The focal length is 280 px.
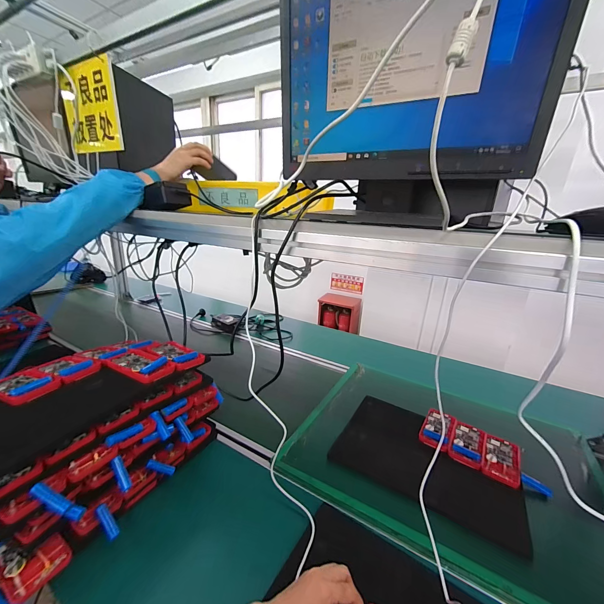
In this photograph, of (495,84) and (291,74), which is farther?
(291,74)

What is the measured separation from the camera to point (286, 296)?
8.192ft

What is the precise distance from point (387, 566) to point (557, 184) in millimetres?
1879

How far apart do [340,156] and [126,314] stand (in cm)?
157.0

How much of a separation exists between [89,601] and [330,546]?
13.71 inches

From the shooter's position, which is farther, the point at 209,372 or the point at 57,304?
the point at 57,304

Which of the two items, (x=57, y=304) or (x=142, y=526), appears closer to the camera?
(x=142, y=526)

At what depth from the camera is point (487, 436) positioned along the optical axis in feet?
2.08

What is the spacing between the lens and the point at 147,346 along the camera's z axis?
1.948 ft

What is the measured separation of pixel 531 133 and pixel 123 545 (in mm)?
814

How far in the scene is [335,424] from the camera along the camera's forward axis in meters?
0.66

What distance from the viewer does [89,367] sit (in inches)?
20.11

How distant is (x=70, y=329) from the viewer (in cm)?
174.7

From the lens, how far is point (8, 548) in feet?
1.24

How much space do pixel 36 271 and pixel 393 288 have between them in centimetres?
181.1

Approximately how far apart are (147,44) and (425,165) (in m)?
1.72

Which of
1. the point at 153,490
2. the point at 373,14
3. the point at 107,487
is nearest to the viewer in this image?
the point at 373,14

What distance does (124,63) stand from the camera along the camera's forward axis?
138.5 cm

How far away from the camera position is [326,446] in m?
0.60

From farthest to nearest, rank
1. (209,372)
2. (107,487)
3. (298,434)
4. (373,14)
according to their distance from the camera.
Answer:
(209,372)
(298,434)
(107,487)
(373,14)

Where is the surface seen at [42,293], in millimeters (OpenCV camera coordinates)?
(-1429, -43, 1552)

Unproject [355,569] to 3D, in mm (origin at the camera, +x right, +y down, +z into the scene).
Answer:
(77, 387, 390)

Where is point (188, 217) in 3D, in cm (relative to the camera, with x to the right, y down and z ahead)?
(-26.9, -19.7, 67.0)
